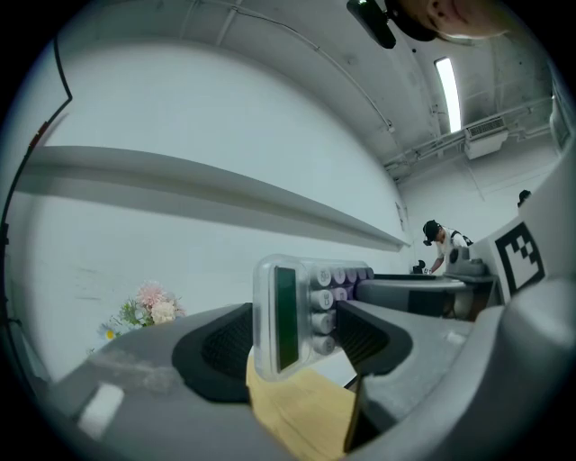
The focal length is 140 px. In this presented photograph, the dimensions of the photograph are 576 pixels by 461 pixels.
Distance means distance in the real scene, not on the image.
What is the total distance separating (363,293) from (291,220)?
2.131 ft

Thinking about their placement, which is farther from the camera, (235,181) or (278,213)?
(278,213)

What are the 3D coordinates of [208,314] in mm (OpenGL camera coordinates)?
(-57, -58, -78)

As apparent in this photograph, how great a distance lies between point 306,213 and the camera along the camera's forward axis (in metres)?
0.816

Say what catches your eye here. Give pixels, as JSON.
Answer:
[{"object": "calculator", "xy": [301, 310]}, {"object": "person", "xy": [440, 242]}]

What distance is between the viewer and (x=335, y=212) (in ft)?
2.594

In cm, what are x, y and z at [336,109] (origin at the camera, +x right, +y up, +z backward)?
(58.6, 156.2, -133.0)

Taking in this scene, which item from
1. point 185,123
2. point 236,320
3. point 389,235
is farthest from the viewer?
point 389,235

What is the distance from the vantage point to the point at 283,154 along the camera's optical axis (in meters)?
0.614

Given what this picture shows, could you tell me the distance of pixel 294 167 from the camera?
0.636m

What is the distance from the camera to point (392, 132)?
5.022ft

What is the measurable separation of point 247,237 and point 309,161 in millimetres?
538

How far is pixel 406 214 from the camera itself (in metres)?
2.381

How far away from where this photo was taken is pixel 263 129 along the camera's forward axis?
57.7 centimetres

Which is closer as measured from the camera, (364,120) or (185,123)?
(185,123)

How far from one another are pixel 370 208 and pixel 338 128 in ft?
3.165

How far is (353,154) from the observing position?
1.228 m

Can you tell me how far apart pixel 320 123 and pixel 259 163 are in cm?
91.0
